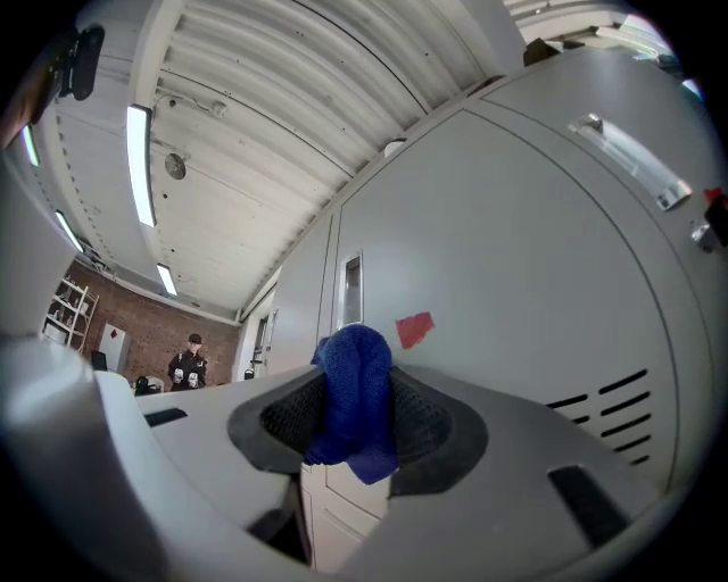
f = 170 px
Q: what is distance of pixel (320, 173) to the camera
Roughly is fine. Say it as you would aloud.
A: one hundred twenty-two centimetres
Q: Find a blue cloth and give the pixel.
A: (355, 398)
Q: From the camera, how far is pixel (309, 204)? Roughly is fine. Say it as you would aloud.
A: one hundred forty-eight centimetres
